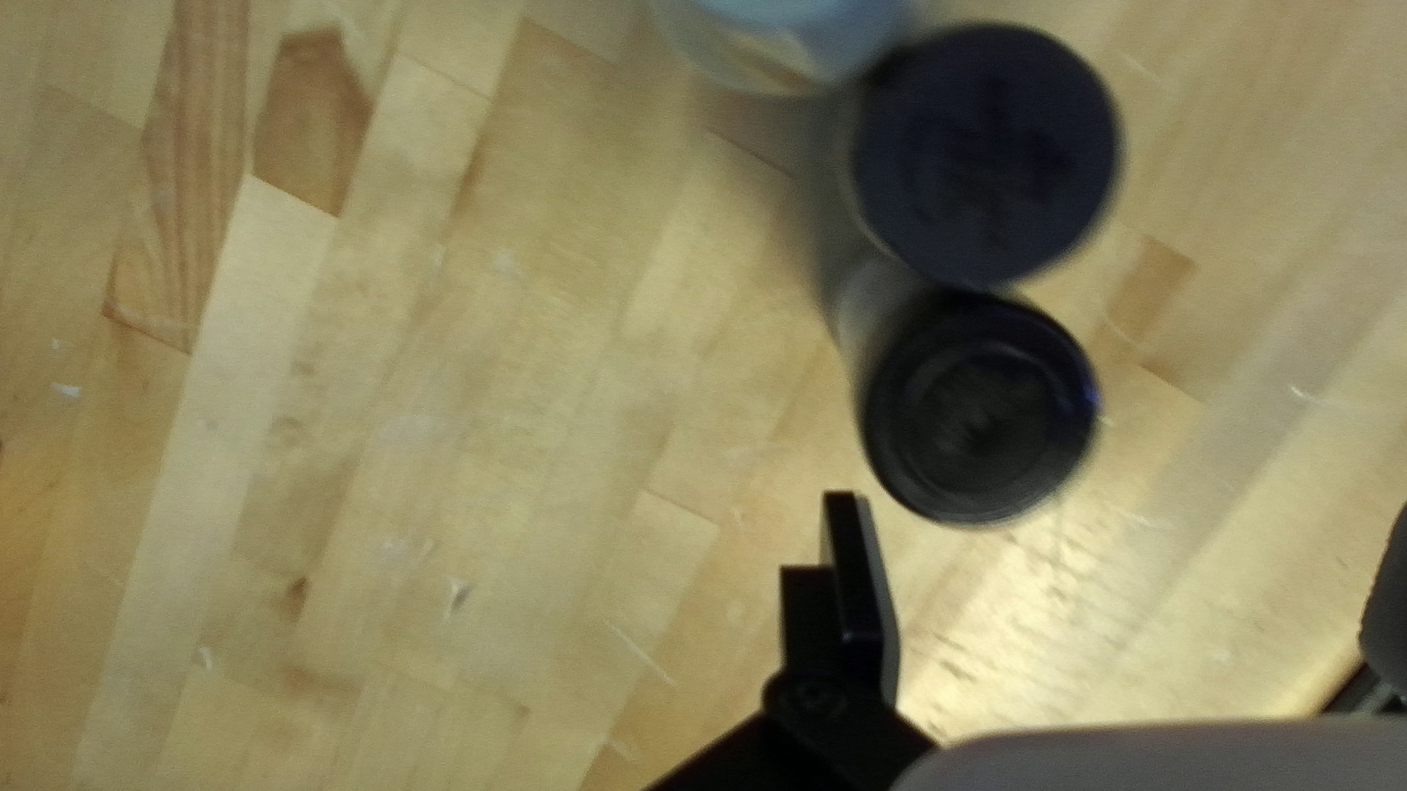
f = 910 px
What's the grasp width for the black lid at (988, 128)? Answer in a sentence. The black lid at (988, 128) measures 0.04 m across.
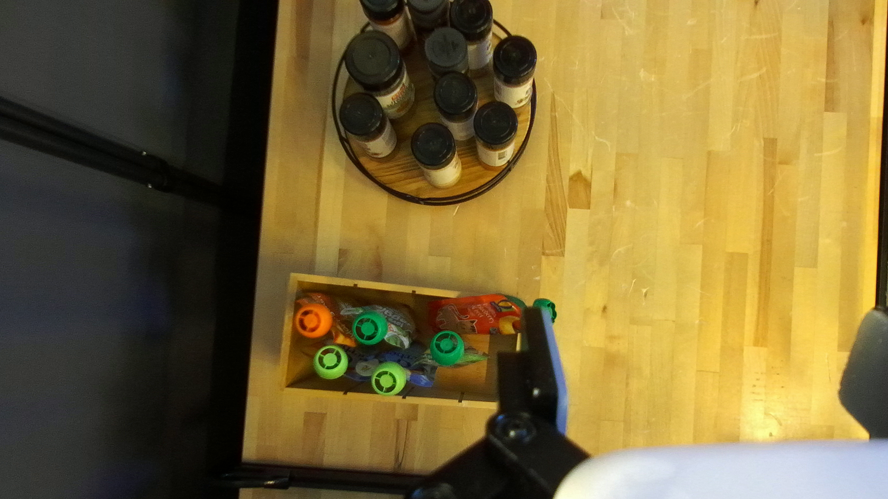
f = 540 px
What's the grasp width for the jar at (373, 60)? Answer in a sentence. The jar at (373, 60) measures 0.05 m across.
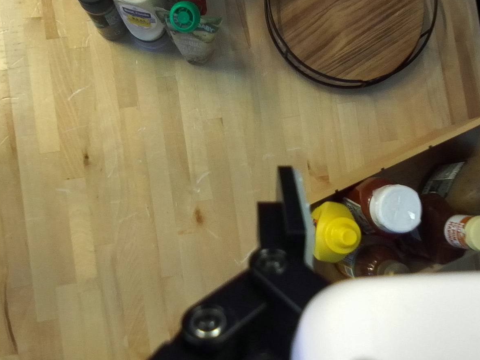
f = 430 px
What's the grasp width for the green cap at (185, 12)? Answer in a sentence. The green cap at (185, 12) measures 0.03 m across.
